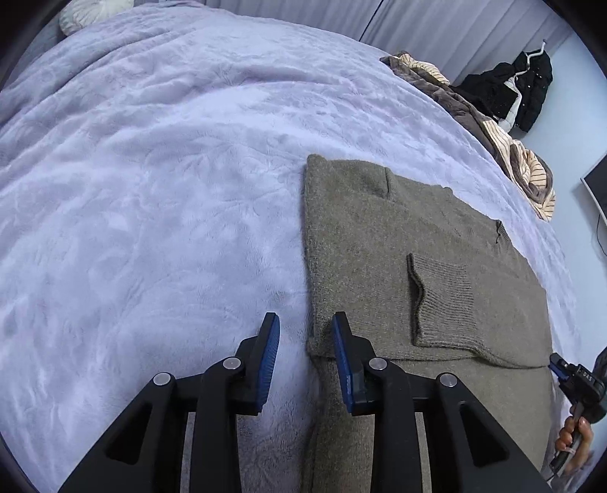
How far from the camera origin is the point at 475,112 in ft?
1.482

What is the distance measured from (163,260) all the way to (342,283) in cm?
11.6

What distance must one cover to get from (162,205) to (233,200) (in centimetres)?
5.4

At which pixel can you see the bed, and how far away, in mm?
(152, 190), 145 mm

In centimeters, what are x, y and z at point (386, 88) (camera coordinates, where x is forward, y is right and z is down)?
(39.5, 17.9, -37.9)

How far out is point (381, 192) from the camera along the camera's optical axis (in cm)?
21.4

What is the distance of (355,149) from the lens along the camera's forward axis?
9.22 inches

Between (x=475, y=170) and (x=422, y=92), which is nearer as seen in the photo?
(x=475, y=170)

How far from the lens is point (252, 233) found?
155mm

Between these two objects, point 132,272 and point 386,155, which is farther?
point 386,155

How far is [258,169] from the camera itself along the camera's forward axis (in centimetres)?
18.1

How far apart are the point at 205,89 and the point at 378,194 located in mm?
275

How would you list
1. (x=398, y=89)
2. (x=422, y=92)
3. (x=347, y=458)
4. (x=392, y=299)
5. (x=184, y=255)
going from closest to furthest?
(x=347, y=458), (x=184, y=255), (x=392, y=299), (x=398, y=89), (x=422, y=92)

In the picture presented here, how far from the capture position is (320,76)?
0.294 metres

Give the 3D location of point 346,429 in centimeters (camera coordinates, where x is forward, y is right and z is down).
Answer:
(10.6, 2.3, 9.7)

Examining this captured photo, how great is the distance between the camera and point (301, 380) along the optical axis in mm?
122

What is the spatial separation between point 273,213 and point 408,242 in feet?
0.382

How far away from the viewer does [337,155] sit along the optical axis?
0.216 metres
